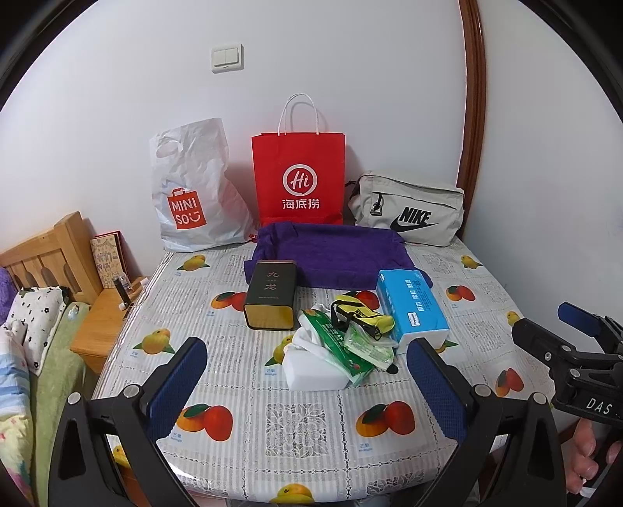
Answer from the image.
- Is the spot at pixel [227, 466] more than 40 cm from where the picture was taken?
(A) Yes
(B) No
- B
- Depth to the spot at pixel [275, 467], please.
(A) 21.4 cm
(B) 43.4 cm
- A
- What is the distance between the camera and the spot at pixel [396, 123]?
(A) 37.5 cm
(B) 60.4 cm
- B
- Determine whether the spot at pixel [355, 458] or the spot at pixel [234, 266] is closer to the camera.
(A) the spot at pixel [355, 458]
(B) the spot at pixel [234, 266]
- A
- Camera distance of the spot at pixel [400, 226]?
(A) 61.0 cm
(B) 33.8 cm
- A
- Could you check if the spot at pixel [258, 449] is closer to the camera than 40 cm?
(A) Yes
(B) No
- A
